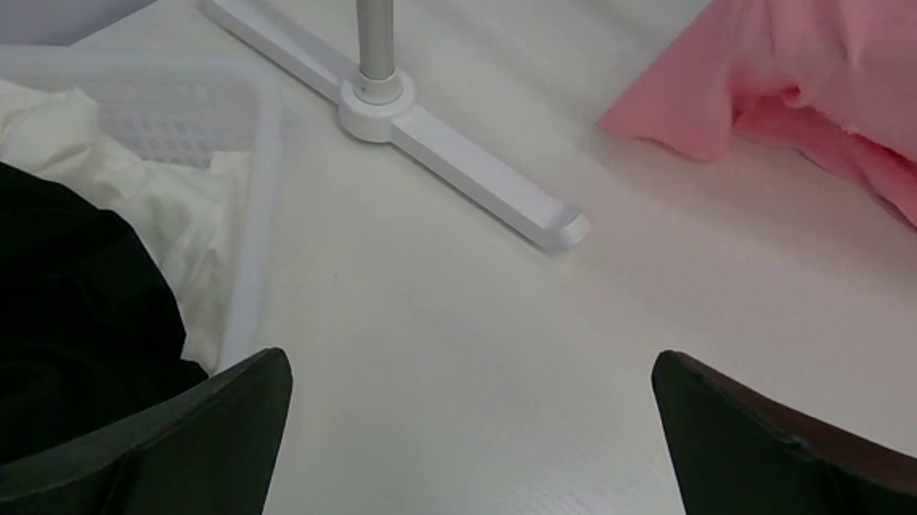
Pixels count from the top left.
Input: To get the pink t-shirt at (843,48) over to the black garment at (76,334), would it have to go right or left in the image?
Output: left
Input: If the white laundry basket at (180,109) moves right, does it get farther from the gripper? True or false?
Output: false
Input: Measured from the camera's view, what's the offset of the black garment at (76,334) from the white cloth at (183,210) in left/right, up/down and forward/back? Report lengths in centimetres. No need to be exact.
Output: left by 1 centimeter; down by 6 centimeters; back by 7 centimeters
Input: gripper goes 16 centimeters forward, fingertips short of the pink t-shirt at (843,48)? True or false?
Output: true
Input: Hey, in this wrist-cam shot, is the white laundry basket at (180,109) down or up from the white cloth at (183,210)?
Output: up
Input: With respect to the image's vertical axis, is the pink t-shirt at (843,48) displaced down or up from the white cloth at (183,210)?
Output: up
